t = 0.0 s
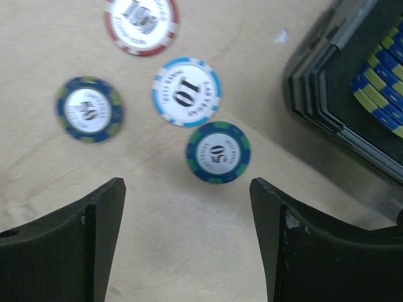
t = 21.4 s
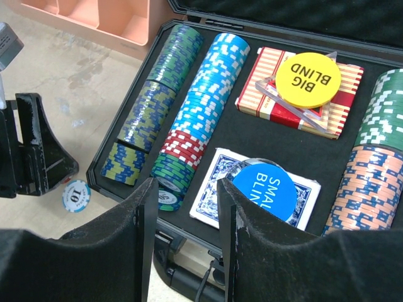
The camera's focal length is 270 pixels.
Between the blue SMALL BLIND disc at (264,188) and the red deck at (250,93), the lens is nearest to the blue SMALL BLIND disc.
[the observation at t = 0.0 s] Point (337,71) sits 0.110 metres from the camera.
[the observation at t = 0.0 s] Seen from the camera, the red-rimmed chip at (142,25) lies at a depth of 0.152 metres.
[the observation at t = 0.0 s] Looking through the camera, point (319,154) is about 0.173 metres away.
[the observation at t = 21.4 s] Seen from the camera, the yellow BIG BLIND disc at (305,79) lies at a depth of 0.226 metres.
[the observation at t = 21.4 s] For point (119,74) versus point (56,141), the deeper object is point (119,74).
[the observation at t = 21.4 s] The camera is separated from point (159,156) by 0.253 metres.
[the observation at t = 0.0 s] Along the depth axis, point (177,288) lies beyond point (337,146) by 0.030 metres.
